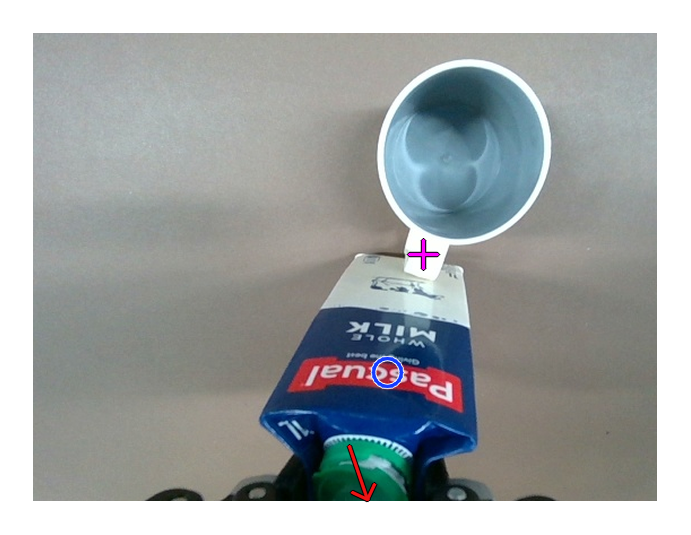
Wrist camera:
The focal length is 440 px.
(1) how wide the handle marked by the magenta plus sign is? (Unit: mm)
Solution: 22
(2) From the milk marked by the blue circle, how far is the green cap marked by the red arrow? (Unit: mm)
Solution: 39
